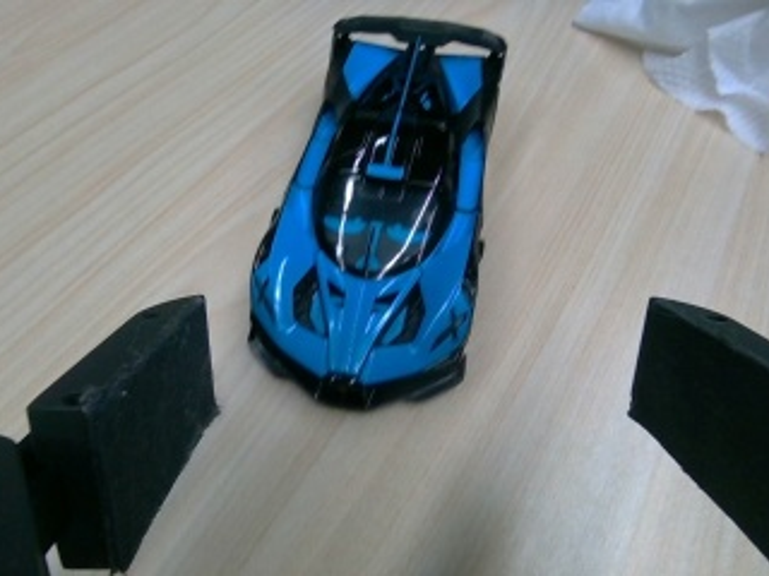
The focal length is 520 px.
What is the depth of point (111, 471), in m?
0.06
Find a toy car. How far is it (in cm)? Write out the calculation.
Location: (371, 246)
Edges: (283, 199), (479, 225)
Span in the image = √((479 - 283)² + (225 - 199)²) = 198 px
True span ≈ 6.2 cm
Distance = focal length × true span / span in the image = 520 × 6.2 / 198 = 16.3 cm
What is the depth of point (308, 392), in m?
0.15
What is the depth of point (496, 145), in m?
0.21
